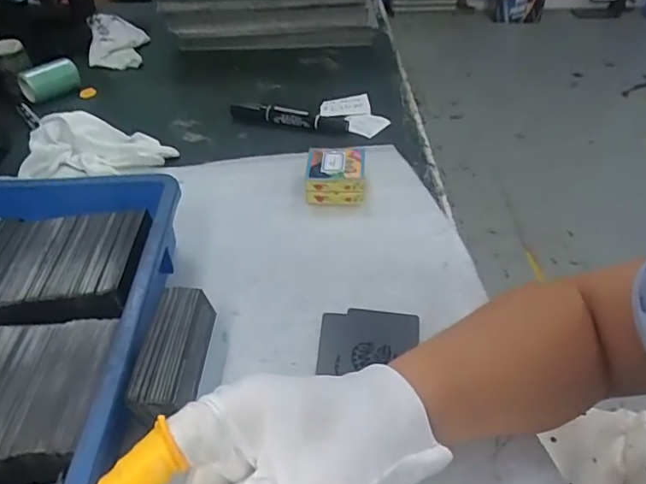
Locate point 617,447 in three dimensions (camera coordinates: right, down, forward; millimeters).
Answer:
(244, 171, 421)

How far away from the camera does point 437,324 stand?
1.253 ft

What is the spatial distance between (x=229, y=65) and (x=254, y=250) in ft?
1.365

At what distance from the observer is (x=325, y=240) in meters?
0.442

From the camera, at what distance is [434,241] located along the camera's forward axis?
0.441 m

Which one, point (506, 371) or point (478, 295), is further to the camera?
point (478, 295)

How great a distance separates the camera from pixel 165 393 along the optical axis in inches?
11.07

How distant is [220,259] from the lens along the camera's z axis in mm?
426

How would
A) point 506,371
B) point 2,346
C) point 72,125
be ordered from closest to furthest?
1. point 506,371
2. point 2,346
3. point 72,125

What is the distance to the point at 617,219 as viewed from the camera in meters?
1.583

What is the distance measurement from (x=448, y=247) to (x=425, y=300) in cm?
6.4

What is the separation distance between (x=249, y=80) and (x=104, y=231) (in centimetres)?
39.7

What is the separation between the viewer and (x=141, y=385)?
28.3 centimetres

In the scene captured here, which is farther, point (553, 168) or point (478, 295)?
point (553, 168)

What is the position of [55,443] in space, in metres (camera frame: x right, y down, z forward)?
(-0.135, 0.102, 0.258)

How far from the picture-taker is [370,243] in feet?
1.444

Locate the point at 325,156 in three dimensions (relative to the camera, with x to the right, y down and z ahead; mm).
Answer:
(3, -83, 492)

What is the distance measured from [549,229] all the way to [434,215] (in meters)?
1.206

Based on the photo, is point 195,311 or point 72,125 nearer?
point 195,311

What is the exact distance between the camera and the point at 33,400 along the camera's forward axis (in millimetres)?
273

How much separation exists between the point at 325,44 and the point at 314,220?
367mm

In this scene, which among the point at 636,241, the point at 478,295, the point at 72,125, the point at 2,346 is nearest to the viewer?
the point at 2,346

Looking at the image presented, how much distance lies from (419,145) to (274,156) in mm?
156
